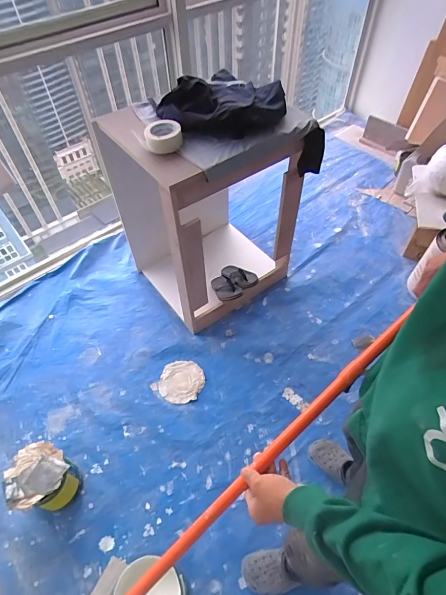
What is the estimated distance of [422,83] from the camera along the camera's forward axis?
2.20 m

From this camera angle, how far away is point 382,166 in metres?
2.31

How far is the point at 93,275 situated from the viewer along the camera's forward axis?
1.80m

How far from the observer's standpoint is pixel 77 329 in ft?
5.34

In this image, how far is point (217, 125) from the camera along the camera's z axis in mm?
1060

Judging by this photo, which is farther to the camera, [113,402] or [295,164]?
[113,402]

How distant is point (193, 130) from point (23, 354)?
46.62 inches

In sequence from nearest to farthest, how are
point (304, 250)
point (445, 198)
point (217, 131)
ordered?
point (217, 131) → point (445, 198) → point (304, 250)

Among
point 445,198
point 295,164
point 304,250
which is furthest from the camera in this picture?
point 304,250

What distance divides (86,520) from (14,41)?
5.364 feet

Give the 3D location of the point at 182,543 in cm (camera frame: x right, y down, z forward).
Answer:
(-6.2, 37.3, 54.8)

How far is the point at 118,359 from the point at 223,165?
93.0cm

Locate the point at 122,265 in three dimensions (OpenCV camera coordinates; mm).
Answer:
(-521, -168, 1850)

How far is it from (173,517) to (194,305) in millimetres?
745

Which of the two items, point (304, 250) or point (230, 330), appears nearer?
point (230, 330)

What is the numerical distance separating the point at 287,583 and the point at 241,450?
390 mm

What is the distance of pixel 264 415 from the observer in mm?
1368

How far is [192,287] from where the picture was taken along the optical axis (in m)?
1.39

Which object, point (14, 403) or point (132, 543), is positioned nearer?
point (132, 543)

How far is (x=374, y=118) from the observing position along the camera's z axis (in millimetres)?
2467

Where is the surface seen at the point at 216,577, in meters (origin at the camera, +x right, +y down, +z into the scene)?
(-0.019, 0.829, 1.071)

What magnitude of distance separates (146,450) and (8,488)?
0.44m

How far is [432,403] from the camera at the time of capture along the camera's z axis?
36.0cm
